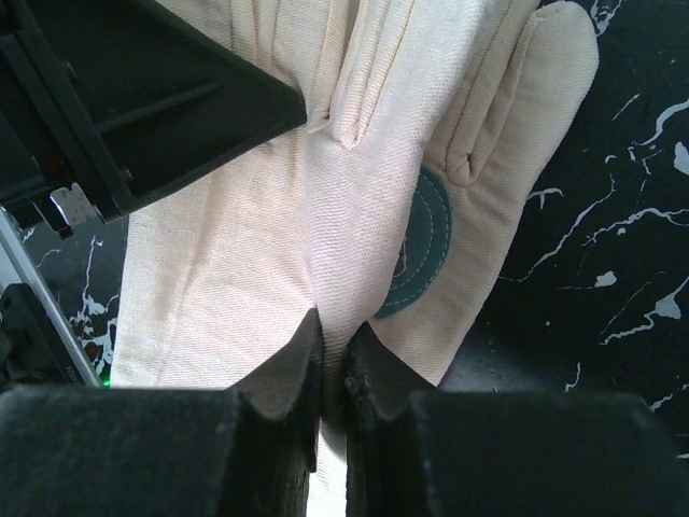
Operator: Pixel (315,331) and pixel (199,172): which one is nearer to the camera?
Robot: pixel (315,331)
Operator: Quick one: pixel (164,109) nearer the lens than pixel (628,364)? (Y/N)
Robot: Y
Operator: Estimate the extra distance from the camera to pixel (522,180) compared with pixel (352,234). Report lengths in inches.
Robot: about 1.5 in
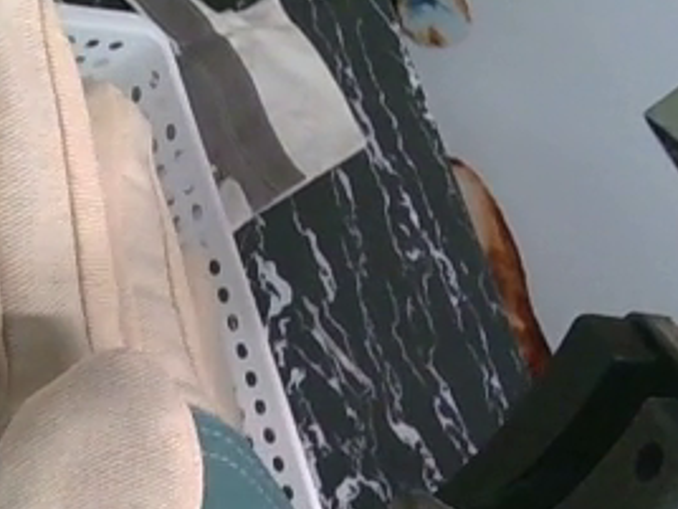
Operator: Pixel (661,193) and pixel (188,449): which one is nearer to the camera?
Robot: pixel (188,449)
Operator: Quick one: pixel (578,122) nearer the lens than pixel (64,330)? (Y/N)
Robot: N
Operator: Estimate the extra distance from the camera to pixel (340,16) compared with pixel (454,487). Report lengths in inches.
Robot: about 23.8 in
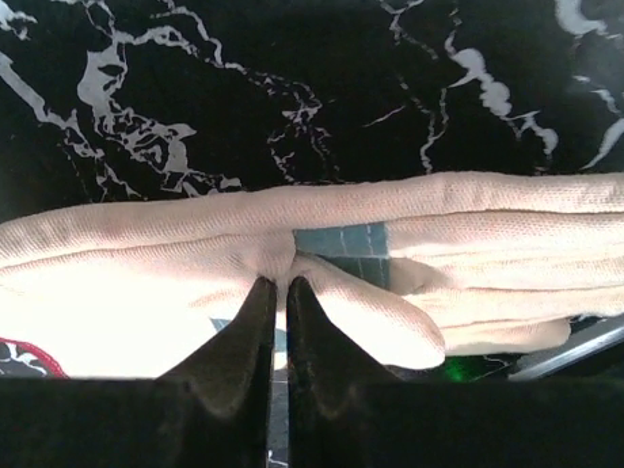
Operator: Pixel (87,234) and pixel (94,40): which one is nearer to the camera?
Robot: pixel (87,234)
Operator: Quick one: pixel (48,147) nearer the lens than pixel (224,204)? (Y/N)
Robot: N
